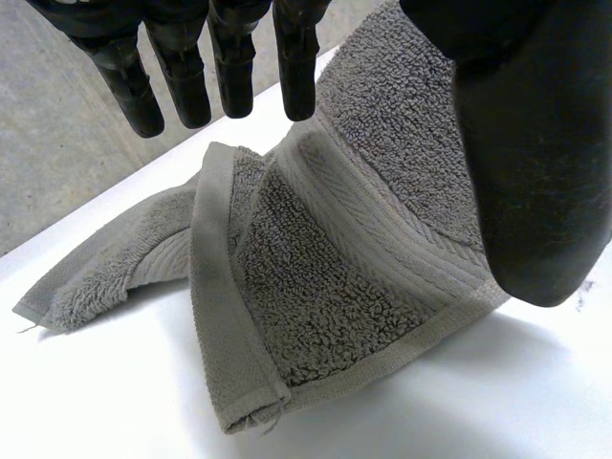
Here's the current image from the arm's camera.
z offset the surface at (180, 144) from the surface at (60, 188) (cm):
8.5
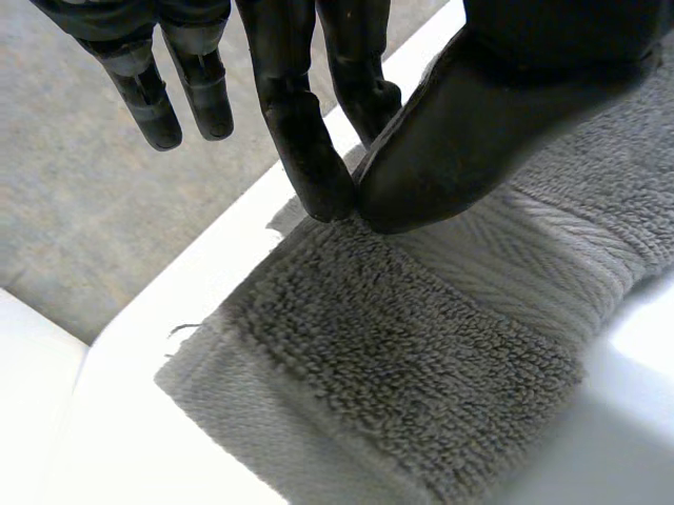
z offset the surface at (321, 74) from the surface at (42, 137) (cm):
12.8
